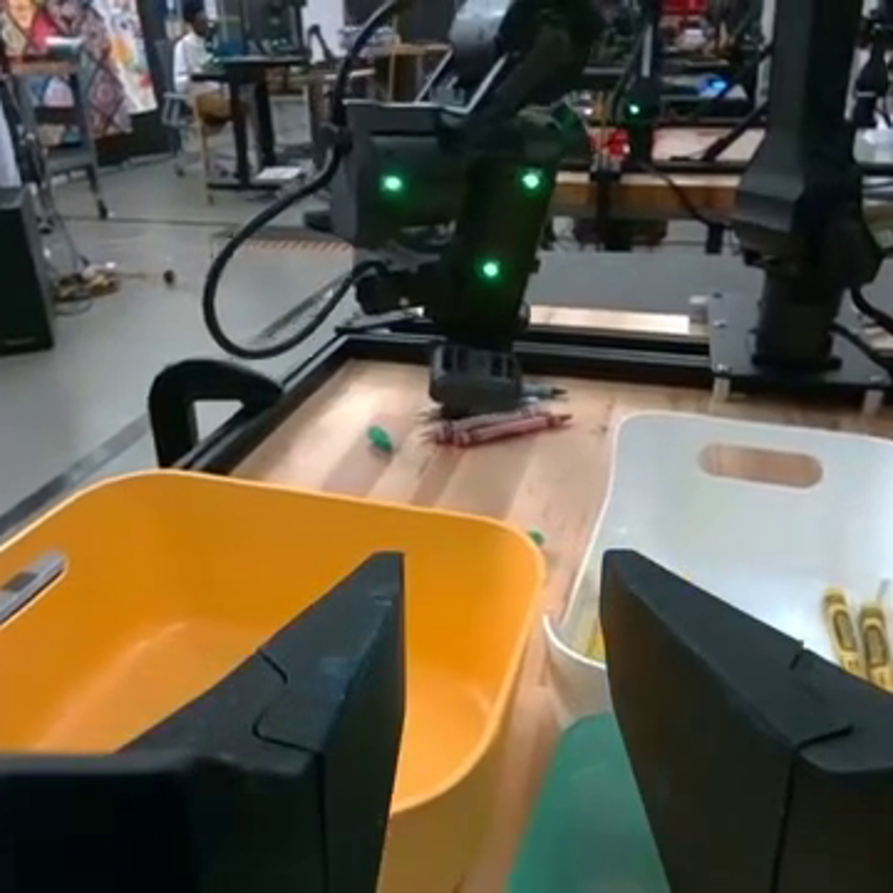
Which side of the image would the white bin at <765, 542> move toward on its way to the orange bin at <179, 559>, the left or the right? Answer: left
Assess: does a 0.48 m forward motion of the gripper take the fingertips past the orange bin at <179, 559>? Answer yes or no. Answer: yes
